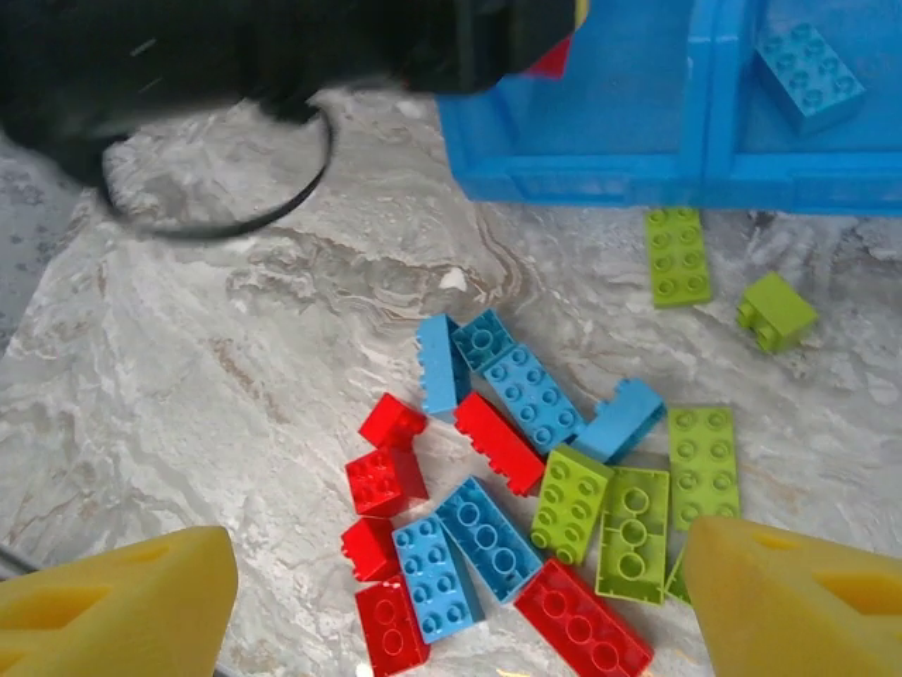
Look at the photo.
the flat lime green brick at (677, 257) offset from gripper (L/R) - right 13.4 cm
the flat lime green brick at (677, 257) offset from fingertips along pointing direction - 24.7 cm
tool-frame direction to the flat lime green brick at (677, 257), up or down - down
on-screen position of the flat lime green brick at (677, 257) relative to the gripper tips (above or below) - above
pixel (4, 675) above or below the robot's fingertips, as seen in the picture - below
